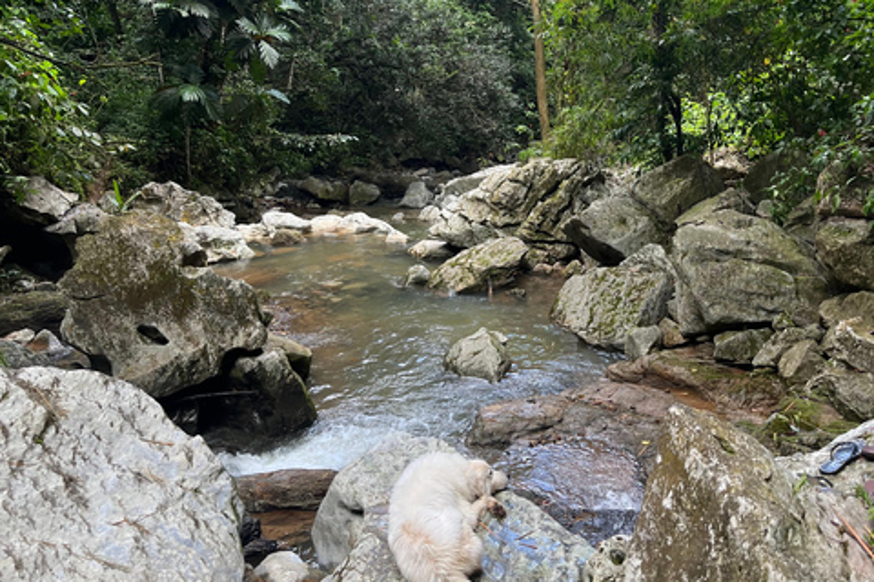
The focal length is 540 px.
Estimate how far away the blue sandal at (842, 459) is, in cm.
228.7
